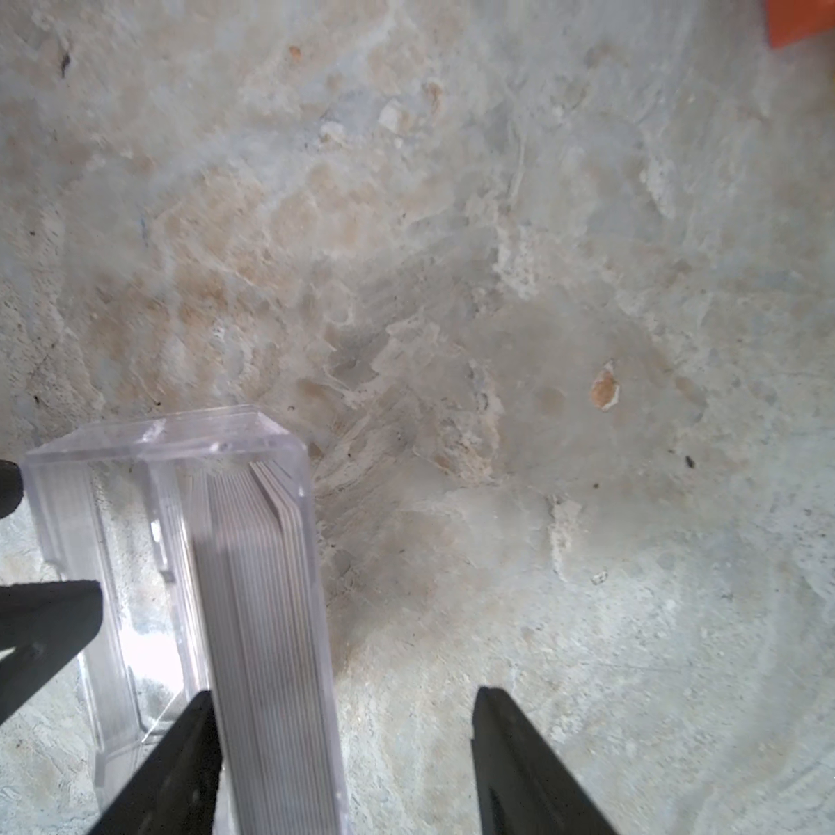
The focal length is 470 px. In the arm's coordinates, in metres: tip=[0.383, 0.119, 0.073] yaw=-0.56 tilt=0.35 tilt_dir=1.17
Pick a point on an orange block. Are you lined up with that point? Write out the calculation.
Orange block: at (799, 27)
Where the gripper would land: (363, 584)
Error right in the picture ≈ 0.106 m
Error up in the picture ≈ 0.144 m
Picture right, in the arm's axes = (cos(yaw), sin(yaw)) = (cos(-0.56), sin(-0.56)) = (0.847, -0.531)
Picture up, in the arm's axes = (-sin(yaw), cos(yaw)) = (0.531, 0.847)
Move = error right × picture right + error up × picture up = 0.106 × (0.847, -0.531) + 0.144 × (0.531, 0.847) = (0.166, 0.066) m
Target = tip + move = (0.383, 0.119) + (0.166, 0.066) = (0.549, 0.185) m
Length of the move = √(0.166² + 0.066²) = 0.179 m
Lined up (within 0.02 m)? 0.179 ≥ 0.02, so no
